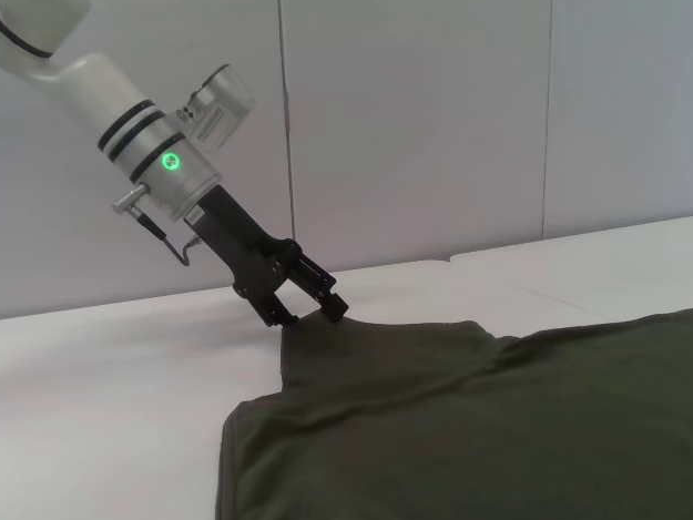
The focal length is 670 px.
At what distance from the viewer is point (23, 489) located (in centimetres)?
41.4

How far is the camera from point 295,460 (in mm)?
426

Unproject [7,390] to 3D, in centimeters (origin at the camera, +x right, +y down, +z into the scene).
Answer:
(-27.7, 10.7, 55.6)

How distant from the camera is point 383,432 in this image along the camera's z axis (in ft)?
1.459

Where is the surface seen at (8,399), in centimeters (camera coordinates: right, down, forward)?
(-26.8, 11.1, 53.9)

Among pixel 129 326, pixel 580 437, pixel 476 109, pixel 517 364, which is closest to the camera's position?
pixel 580 437

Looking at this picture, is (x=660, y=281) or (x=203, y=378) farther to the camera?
(x=660, y=281)

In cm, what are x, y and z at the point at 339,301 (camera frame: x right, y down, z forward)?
(-0.6, 4.0, 65.0)

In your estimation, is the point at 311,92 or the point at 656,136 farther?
the point at 656,136

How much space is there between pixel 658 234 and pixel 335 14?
592mm

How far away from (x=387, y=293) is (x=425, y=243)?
0.627 ft

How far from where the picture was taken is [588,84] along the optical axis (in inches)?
39.40

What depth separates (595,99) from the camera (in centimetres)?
101.3

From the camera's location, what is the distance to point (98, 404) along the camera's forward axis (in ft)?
1.718

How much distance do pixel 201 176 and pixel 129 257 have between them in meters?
0.258

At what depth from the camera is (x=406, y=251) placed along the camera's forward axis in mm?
935

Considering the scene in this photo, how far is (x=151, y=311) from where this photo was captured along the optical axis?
2.470 feet

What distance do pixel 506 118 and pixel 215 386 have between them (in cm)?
60.9

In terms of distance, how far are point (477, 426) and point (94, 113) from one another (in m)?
0.389

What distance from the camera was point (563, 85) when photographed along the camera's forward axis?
38.71 inches

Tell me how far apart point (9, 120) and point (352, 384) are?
1.542ft

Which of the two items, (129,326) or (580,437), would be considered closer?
(580,437)

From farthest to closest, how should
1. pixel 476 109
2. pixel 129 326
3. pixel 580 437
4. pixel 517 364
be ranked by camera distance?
pixel 476 109
pixel 129 326
pixel 517 364
pixel 580 437
